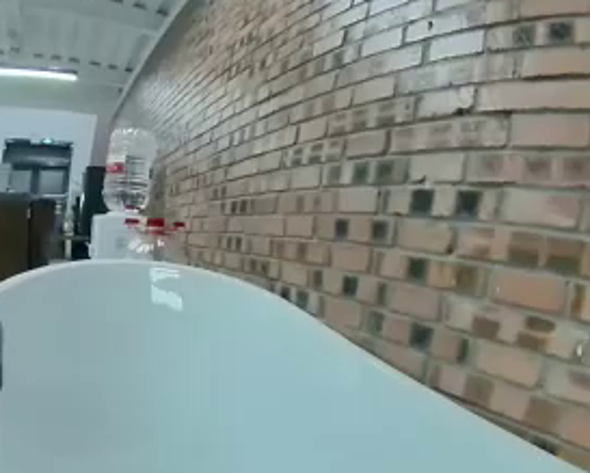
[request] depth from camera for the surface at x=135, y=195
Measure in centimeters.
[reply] 183.0 centimeters
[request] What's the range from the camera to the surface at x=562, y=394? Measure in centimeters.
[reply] 30.7 centimeters
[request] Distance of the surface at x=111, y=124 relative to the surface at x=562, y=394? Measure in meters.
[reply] 4.587 meters
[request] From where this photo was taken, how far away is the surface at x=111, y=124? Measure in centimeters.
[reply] 385.0 centimeters
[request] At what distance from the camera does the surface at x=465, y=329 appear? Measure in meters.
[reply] 0.451 meters
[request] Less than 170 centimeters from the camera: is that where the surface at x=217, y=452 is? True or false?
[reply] True
